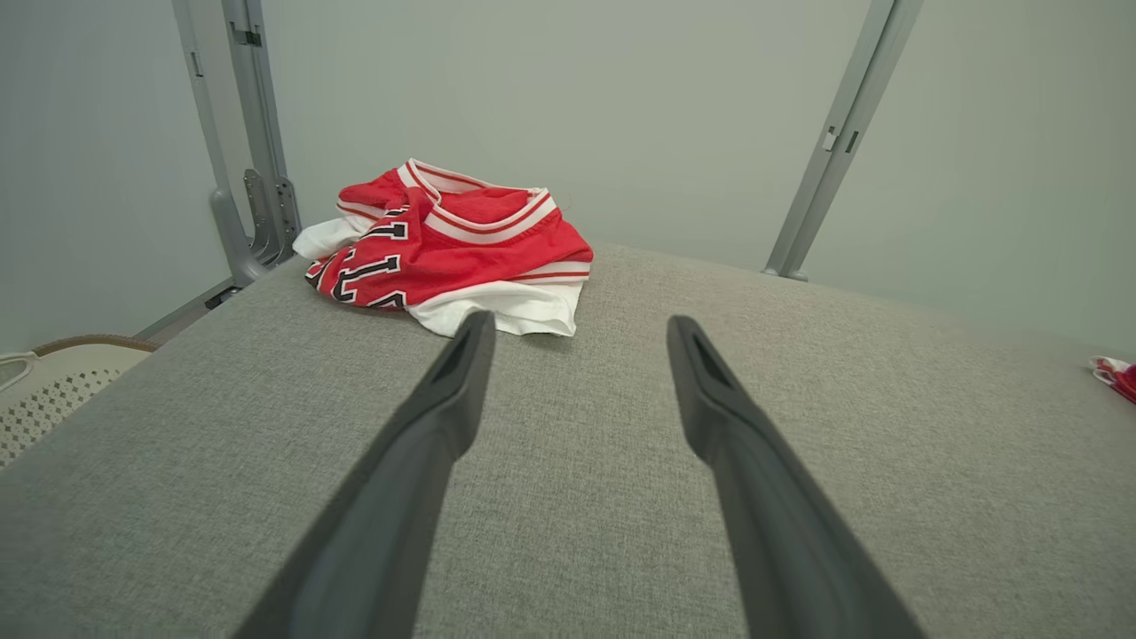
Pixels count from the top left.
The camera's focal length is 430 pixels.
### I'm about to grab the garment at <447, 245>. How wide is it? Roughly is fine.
about 22cm

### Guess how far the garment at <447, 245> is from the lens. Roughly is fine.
about 31cm

